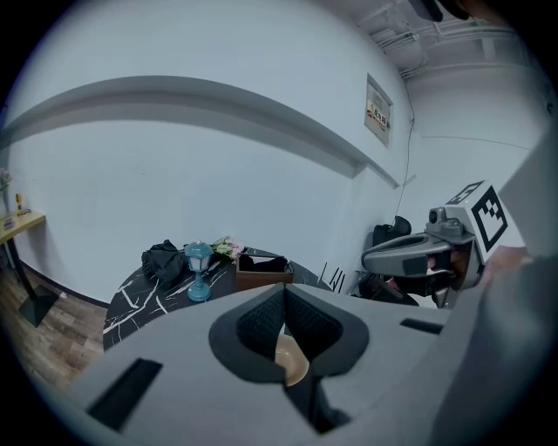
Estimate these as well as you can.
The picture puts the spot at pixel [342, 239] at a depth of 1.035 m.
Out of the spot at pixel [205, 293] and the spot at pixel [317, 251], the one further from the camera is the spot at pixel [317, 251].
Looking through the camera, the spot at pixel [237, 192] is about 0.659 m away.
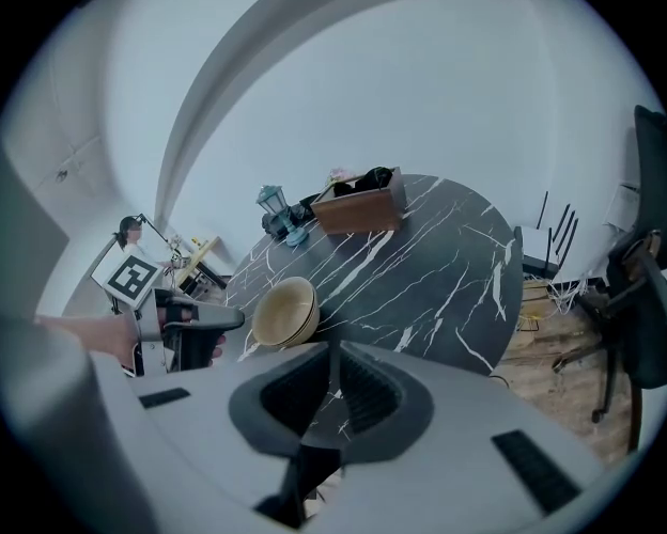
The picture puts the spot at pixel [354, 268] at a depth of 0.307 m.
Out of the bowls near [287, 311] and the spot at pixel [262, 172], the one further from the camera is the spot at pixel [262, 172].
Looking through the camera, the spot at pixel [315, 166] is about 0.643 m away.
